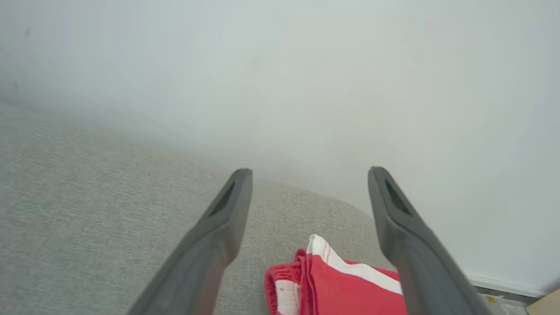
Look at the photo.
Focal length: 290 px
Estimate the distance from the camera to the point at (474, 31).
13.5 in
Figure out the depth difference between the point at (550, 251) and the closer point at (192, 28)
6.9 in
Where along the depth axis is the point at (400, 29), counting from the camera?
13.8 in
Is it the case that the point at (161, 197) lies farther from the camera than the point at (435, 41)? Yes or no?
No
